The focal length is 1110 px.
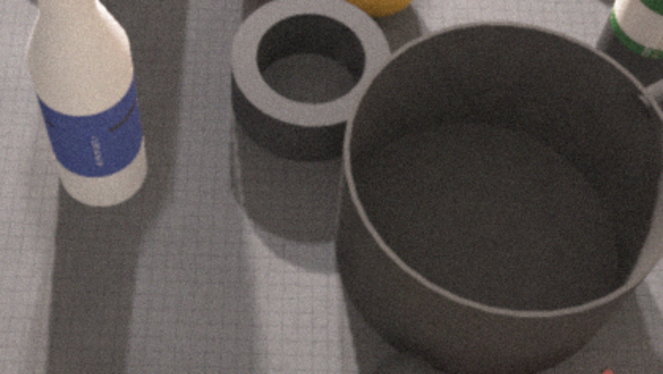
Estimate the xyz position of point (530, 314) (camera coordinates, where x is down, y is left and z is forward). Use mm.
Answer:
(69, -108, 608)

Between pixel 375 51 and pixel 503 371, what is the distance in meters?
0.23

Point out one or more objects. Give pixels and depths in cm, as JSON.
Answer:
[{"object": "pot", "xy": [524, 184], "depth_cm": 77.6}, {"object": "bottle", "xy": [83, 73], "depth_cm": 62.0}]

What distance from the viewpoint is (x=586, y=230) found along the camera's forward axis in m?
0.76

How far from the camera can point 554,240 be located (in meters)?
0.76

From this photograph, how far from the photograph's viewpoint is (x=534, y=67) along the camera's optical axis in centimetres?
73.3

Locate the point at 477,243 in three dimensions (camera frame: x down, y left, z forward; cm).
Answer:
(3.8, -9.8, 75.1)

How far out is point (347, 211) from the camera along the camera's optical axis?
0.66 metres

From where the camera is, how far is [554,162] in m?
0.79

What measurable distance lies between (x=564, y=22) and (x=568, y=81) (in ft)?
0.45

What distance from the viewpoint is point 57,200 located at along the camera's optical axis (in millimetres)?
748

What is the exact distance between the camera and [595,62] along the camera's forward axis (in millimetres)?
702

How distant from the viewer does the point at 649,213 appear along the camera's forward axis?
700 millimetres
